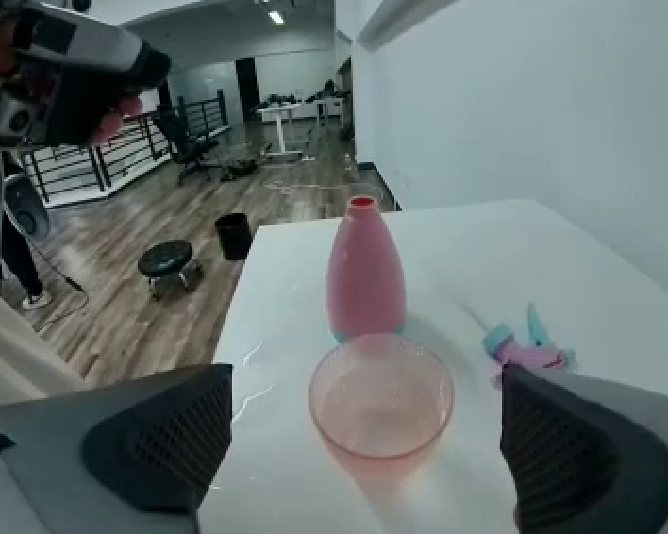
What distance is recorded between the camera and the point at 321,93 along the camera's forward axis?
4627 mm

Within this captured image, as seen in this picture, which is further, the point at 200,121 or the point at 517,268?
the point at 200,121

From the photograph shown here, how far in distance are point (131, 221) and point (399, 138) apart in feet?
9.277

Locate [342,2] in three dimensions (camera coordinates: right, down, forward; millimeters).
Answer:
(42, -2908, 2408)

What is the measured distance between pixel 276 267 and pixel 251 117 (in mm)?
5641

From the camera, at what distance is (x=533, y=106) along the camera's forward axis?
54.8 cm

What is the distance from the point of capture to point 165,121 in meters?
3.102

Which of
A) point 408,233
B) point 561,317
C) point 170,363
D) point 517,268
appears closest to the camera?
point 561,317

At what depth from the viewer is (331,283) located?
0.938 feet

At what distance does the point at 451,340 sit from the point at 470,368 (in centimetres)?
4.0

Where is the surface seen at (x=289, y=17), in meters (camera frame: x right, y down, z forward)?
(-0.869, -4.324, 3.939)

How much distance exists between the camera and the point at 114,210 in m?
3.133

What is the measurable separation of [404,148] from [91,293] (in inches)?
96.85

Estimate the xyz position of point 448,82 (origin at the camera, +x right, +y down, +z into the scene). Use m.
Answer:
(0.479, -0.777, 1.004)

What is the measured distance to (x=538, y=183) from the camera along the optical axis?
1.954 ft

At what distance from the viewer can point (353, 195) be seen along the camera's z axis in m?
2.761

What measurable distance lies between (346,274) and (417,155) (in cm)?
154.7

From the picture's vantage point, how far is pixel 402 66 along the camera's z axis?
1.607 m

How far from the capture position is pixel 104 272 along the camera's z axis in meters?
1.974

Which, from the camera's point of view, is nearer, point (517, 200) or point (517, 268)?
point (517, 268)

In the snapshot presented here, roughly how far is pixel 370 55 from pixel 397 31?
4.127 feet

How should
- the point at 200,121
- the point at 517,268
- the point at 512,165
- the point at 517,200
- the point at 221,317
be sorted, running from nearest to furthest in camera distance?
the point at 517,268 < the point at 517,200 < the point at 512,165 < the point at 221,317 < the point at 200,121
